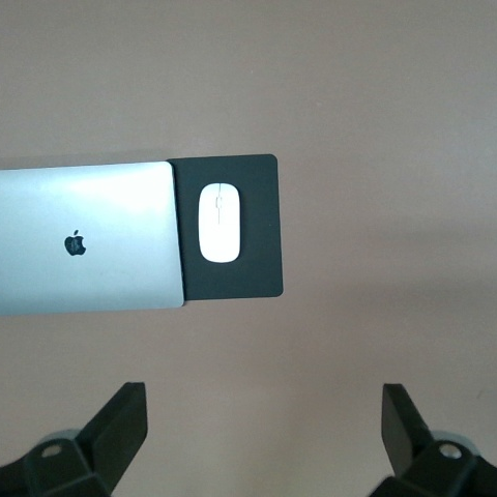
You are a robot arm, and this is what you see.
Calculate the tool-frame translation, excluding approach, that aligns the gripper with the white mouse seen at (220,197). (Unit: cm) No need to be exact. Left: 9 centimetres, then up: 11 centimetres.
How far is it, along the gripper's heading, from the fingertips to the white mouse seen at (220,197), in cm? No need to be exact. 41 centimetres.
